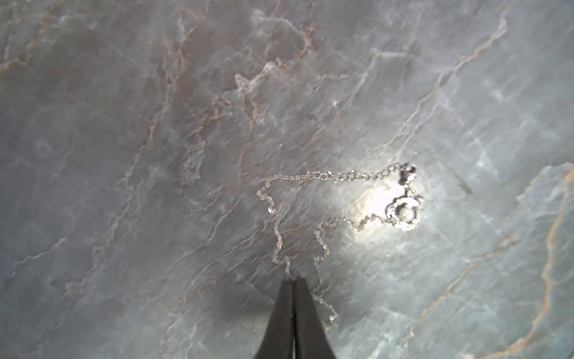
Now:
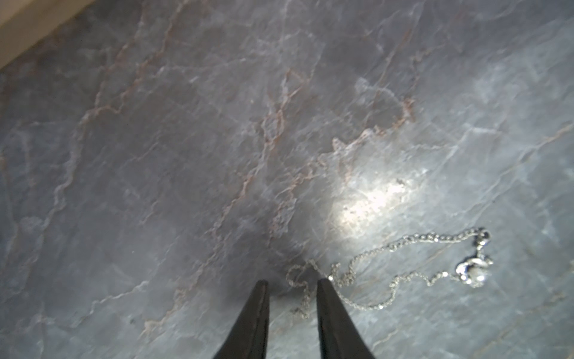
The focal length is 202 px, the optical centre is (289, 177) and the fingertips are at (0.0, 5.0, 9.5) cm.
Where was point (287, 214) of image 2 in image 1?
[197, 159]
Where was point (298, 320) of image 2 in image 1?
[221, 276]
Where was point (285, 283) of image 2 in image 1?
[203, 235]
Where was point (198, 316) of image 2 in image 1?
[118, 276]
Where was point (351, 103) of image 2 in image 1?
[249, 36]
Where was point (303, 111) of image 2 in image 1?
[202, 48]
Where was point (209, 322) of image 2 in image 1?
[129, 281]
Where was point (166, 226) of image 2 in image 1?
[79, 178]
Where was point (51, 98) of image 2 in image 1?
out of view
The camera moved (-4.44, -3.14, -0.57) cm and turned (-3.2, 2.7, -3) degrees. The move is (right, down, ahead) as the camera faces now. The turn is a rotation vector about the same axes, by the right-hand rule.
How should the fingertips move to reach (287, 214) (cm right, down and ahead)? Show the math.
In image 1: (197, 159)
Lens distortion: small
With the camera's turn undone = (197, 159) rotated by (3.2, -2.7, 3) degrees = (186, 142)
Parallax in x = 186 - 287 = -101 px
Pixels from centre = 186 - 289 = -103 px
Depth = (focal length · move right - pixels from centre · move ahead) / parallax = (202 · (-4.44) - (-103) · (-0.57)) / (-101) = (-896.88 - 58.71) / (-101) = -955.59 / (-101) = 9.5 cm
Right of the camera = (x - centre x) · depth / focal length = (287 - 289) · 9.5 / 202 = -0.1 cm
Down from the camera = (y - centre y) · depth / focal length = (214 - 177) · 9.5 / 202 = 1.7 cm
Offset = (right, down, depth) - fingertips = (-0.1, 1.7, 9.5) - (0.0, 5.0, 9.5) = (-0.1, -3.3, 0.0) cm
Would closing now pinch that exact spot? no
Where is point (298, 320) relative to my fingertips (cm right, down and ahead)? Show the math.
In image 1: (221, 276)
Lens distortion: small
With the camera's turn undone = (221, 276) rotated by (3.2, -2.7, 3) degrees = (207, 260)
Parallax in x = 207 - 298 = -91 px
Pixels from centre = 207 - 289 = -82 px
Depth = (focal length · move right - pixels from centre · move ahead) / parallax = (202 · (-4.44) - (-82) · (-0.57)) / (-91) = (-896.88 - 46.74) / (-91) = -943.62 / (-91) = 10.4 cm
Right of the camera ≈ 0.4 cm
Down from the camera ≈ 6.9 cm
Offset = (right, down, depth) - fingertips = (0.4, 6.9, 10.4) - (0.0, 5.0, 9.5) = (0.4, 1.9, 0.9) cm
Would closing now pinch that exact spot? no
